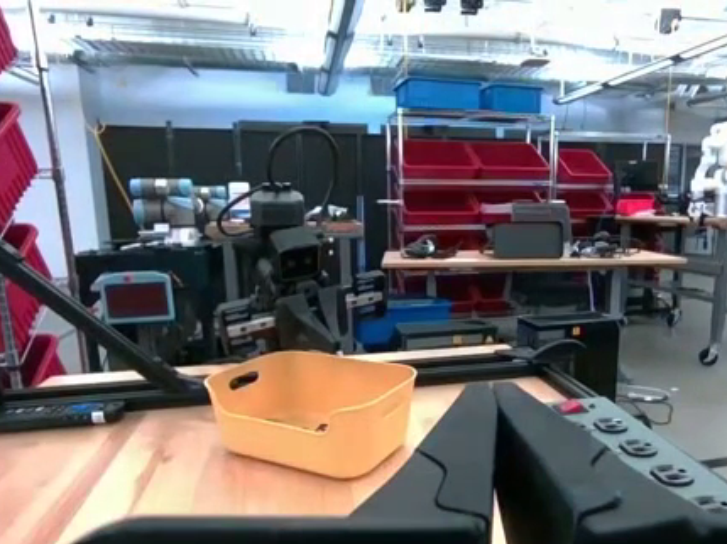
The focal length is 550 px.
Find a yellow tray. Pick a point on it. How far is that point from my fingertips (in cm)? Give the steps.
Where the fingertips would meet: at (494, 401), depth ≈ 10.9 cm
Yellow tray: at (311, 411), depth ≈ 65.0 cm
Ahead = object depth - fingertip depth = 65.0 - 10.9 = 54.1 cm
Right of the fingertips ≈ -16.4 cm
Down from the fingertips ≈ 10.4 cm
Straight-line distance = √(ahead² + right² + down²) = √(54.1² + (-16.4)² + 10.4²) = 57.5 cm
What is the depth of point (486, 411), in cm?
9.1
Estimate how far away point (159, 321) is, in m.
2.473
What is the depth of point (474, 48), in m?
4.845
